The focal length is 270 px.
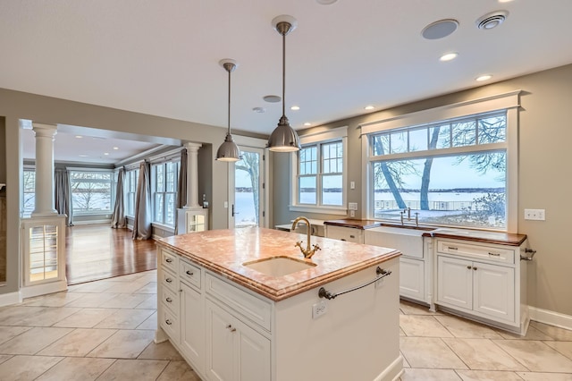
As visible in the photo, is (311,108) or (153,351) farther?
(311,108)

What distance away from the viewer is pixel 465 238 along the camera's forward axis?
277cm

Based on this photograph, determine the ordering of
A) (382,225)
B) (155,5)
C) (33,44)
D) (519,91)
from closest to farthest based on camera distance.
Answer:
(155,5), (33,44), (519,91), (382,225)

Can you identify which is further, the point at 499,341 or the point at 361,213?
the point at 361,213

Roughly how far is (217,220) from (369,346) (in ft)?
12.3

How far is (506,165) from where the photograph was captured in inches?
118

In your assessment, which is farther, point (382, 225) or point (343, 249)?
point (382, 225)

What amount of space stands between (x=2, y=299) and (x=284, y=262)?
368 cm

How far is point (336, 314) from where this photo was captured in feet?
4.95

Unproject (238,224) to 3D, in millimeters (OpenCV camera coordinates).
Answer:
(-947, 681, 5336)

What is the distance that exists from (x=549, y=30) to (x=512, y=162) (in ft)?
4.37

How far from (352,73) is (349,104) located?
3.23 feet

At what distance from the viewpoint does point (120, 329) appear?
8.84 ft

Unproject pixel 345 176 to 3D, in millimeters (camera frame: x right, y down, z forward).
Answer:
(998, -233, 4523)

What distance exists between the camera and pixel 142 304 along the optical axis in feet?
10.8

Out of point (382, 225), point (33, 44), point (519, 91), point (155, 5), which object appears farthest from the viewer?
point (382, 225)

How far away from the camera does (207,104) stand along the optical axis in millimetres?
3746

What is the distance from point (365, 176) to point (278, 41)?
8.60 ft

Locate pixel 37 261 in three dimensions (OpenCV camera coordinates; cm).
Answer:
(-327, 94, 355)

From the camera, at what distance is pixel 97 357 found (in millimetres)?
2246

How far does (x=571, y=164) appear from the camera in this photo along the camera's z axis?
8.58 ft

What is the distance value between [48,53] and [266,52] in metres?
1.90

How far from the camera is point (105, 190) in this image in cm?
1116
